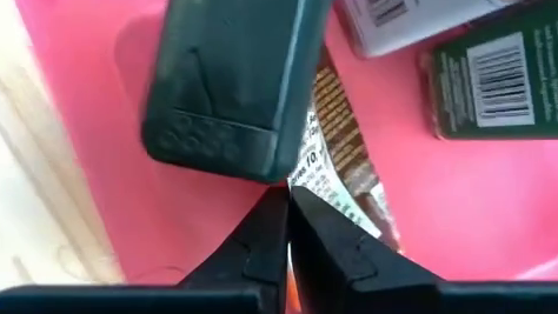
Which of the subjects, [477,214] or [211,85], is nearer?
[211,85]

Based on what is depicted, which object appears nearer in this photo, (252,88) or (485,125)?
(252,88)

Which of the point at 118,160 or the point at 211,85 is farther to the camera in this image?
the point at 118,160

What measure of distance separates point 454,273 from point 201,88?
0.162m

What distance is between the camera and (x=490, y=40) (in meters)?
0.129

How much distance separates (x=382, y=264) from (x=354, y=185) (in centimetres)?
6.3

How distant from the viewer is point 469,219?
0.602 ft

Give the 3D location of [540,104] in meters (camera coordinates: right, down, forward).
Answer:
(0.078, -0.016, 0.118)

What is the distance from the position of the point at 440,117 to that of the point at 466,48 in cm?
3.1

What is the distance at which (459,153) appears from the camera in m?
0.180

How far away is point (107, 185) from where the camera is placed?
14.5 cm

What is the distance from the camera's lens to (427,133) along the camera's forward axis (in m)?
0.175

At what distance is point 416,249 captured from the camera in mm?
178

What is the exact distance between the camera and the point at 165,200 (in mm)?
150

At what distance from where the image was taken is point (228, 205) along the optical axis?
156mm

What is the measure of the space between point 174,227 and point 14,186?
0.061 metres

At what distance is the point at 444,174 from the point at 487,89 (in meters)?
0.054

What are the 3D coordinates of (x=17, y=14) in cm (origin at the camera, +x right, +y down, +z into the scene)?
(-9.5, -5.2, 13.2)

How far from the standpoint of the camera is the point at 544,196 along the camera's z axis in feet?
0.639

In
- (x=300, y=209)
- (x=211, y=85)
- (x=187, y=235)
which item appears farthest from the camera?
(x=187, y=235)

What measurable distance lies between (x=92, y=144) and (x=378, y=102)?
0.387ft

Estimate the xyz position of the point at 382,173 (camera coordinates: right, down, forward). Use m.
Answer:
(0.045, 0.007, 0.171)

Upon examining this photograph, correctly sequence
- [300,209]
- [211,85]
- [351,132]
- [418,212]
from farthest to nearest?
1. [418,212]
2. [351,132]
3. [300,209]
4. [211,85]
